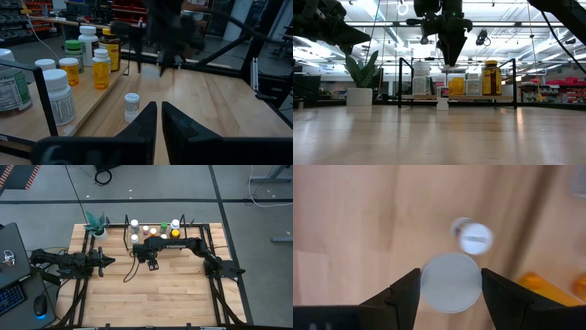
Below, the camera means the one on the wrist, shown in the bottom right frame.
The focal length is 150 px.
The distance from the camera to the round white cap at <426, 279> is 10.4 cm.
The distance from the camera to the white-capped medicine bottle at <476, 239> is 15.7 cm.
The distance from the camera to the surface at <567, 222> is 18.1 cm.
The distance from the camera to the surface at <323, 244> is 21.4 cm.
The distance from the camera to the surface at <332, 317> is 3.4 cm.
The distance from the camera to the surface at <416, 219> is 21.2 cm.
